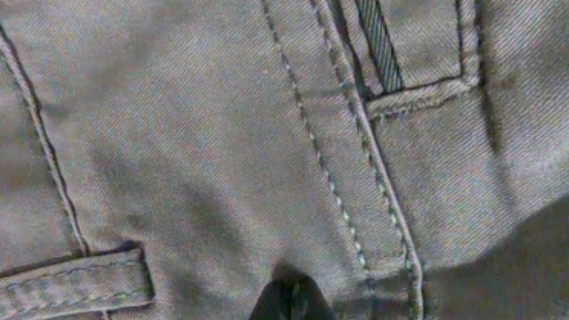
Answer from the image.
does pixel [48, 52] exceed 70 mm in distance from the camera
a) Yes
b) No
a) Yes
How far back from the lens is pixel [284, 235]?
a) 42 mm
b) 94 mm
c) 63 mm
b) 94 mm
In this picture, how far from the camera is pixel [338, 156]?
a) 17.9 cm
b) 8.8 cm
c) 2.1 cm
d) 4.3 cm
b) 8.8 cm
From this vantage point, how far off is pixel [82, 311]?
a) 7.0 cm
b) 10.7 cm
b) 10.7 cm
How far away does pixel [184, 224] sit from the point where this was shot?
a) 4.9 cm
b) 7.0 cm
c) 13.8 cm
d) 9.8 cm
d) 9.8 cm
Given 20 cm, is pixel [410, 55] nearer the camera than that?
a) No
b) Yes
b) Yes
